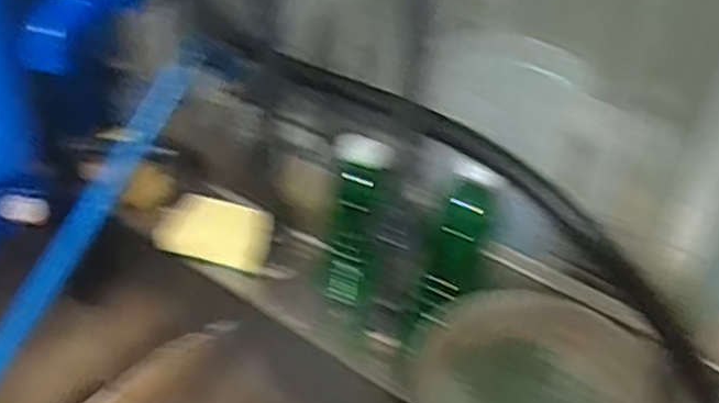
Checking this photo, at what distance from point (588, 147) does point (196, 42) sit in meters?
0.430

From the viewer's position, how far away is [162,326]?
1.320 metres

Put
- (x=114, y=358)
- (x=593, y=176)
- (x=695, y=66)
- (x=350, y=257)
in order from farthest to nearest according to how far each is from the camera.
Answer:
(x=114, y=358), (x=350, y=257), (x=593, y=176), (x=695, y=66)

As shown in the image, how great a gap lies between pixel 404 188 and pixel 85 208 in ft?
1.215

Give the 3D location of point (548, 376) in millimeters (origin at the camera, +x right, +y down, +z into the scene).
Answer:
(157, 145, 649)

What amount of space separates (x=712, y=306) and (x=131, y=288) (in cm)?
86.7

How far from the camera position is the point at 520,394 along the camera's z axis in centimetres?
63.5

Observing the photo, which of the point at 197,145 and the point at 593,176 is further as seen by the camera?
the point at 197,145

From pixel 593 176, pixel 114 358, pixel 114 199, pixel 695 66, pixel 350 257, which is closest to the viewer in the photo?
pixel 695 66

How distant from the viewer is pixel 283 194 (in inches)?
31.75

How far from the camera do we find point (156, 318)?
1.298 metres

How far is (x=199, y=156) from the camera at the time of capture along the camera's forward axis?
0.955m

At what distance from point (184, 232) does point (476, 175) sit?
336 mm

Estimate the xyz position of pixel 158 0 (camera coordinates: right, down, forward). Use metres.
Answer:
(-0.270, -0.270, 1.057)

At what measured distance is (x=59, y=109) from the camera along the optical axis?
3.212 feet

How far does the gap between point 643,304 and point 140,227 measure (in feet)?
1.963

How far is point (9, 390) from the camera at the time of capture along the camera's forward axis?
3.414ft

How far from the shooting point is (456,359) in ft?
2.151

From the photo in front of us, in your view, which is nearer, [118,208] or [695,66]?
[695,66]

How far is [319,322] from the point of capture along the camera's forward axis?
0.833 meters

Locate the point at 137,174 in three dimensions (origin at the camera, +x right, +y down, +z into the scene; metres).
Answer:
(-0.259, -0.032, 0.913)

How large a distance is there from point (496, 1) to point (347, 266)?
0.966 ft

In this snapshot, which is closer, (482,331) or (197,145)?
(482,331)
